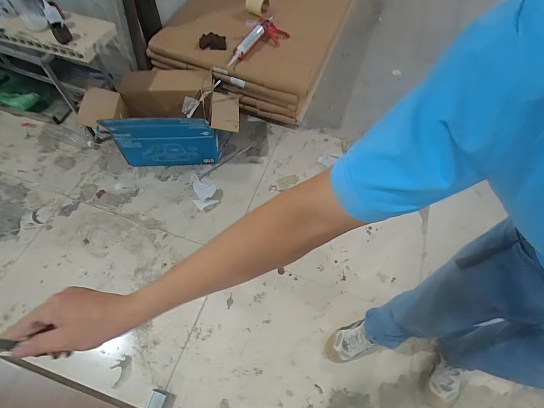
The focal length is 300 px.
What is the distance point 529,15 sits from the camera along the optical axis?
17.2cm

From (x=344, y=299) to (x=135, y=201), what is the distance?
1079 millimetres

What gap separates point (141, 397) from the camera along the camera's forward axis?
1.055m

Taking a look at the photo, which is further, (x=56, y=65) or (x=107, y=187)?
(x=56, y=65)

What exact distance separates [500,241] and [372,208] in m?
0.392

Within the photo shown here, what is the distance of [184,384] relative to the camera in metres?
1.080

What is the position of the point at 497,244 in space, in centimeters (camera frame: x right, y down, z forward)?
(39.7, 7.1, 53.0)

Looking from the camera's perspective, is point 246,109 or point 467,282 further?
point 246,109

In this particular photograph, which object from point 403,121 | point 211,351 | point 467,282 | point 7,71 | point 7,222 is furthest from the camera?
point 7,71

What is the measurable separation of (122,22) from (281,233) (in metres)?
1.887

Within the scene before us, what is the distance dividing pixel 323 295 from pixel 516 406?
0.770 metres

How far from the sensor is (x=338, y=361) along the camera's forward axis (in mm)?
1130

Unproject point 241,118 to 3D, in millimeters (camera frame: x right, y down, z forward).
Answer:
(-178, -494, 1748)

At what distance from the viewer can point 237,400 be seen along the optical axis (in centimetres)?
106.4

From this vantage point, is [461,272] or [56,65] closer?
[461,272]

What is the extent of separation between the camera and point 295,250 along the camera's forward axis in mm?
371

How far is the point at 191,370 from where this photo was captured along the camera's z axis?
3.621 feet

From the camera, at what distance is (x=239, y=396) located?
106.8cm

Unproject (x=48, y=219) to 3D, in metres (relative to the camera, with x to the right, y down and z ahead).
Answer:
(-1.051, 0.072, 1.420)

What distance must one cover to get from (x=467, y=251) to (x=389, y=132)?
465 millimetres

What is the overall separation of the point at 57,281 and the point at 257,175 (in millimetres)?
1006

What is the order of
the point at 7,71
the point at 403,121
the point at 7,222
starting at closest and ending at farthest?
the point at 403,121 < the point at 7,222 < the point at 7,71

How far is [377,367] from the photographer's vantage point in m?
1.120
